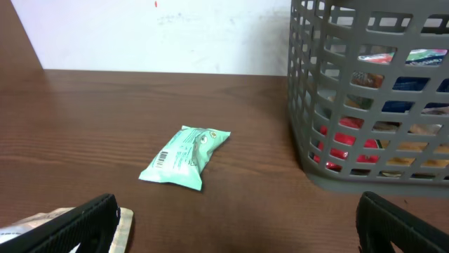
How far is the teal packet located at <178, 164> from where the picture was taken?
I'd say 0.291 m.

Is the teal packet located at <178, 164> left or right of the gripper, and by how much?
About 0.060 m left, I think.

